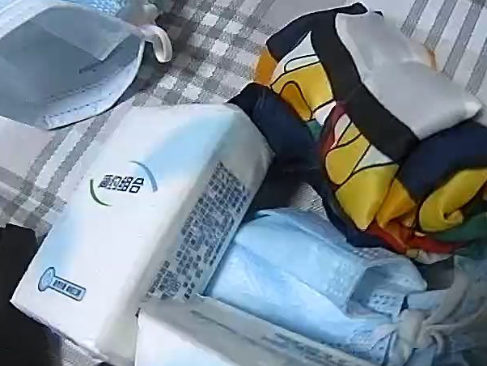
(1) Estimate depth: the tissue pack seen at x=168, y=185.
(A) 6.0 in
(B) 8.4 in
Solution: (A)
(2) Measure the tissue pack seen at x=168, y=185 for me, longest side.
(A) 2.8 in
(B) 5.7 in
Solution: (A)
